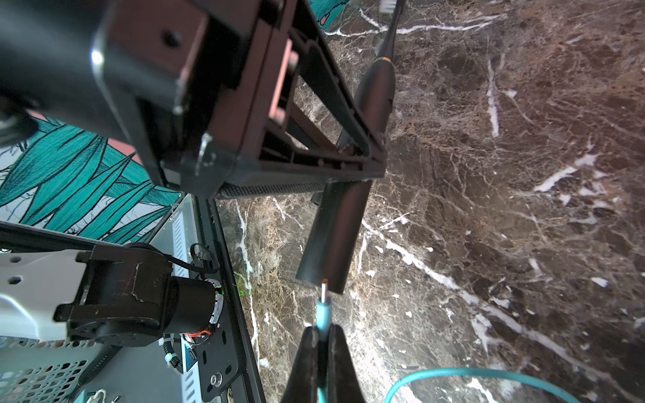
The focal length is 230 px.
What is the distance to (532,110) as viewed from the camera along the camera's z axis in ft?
0.613

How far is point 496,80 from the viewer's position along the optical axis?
0.697ft

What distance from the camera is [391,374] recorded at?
0.179m

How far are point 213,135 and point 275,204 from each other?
273 millimetres

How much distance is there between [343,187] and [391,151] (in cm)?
15.9

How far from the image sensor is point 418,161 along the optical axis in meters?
0.228

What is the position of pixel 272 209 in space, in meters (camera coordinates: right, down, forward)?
(-0.068, 0.003, 0.330)

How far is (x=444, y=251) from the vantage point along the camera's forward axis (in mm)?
188

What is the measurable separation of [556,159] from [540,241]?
0.061 meters

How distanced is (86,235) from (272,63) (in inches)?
25.46

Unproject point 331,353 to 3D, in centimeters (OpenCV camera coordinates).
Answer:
(0.4, 4.6, 7.6)

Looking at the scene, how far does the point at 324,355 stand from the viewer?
0.083 metres

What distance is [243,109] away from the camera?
6.6 centimetres

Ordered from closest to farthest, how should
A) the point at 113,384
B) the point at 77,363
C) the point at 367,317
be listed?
the point at 367,317 < the point at 113,384 < the point at 77,363

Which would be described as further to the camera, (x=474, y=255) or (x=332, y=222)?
(x=474, y=255)

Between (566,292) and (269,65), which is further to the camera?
(566,292)

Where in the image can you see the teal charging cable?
(323, 312)

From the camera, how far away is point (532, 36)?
0.683 ft
